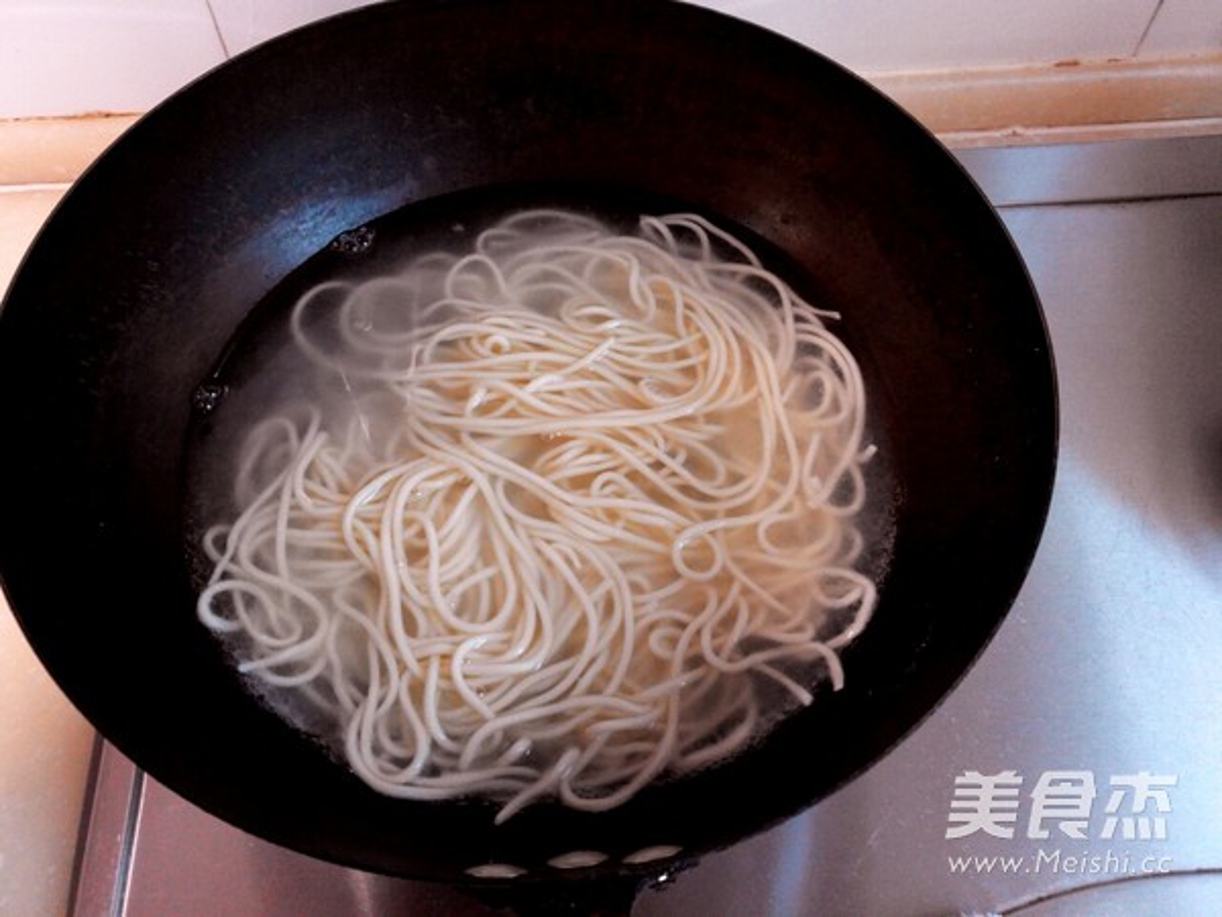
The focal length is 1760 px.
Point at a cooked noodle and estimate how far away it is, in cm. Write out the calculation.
Location: (554, 512)
Edge pixels: (237, 640), (860, 390)
Size in pixels = √((860 - 237)² + (640 - 390)²) = 671 px
Physical size ≈ 20.0 cm
Depth = focal length · physical size / size in pixels = 1760 · 20.0 / 671 = 52.5 cm
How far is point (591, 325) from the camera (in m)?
0.564
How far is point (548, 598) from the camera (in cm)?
51.3
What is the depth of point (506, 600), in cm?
51.2
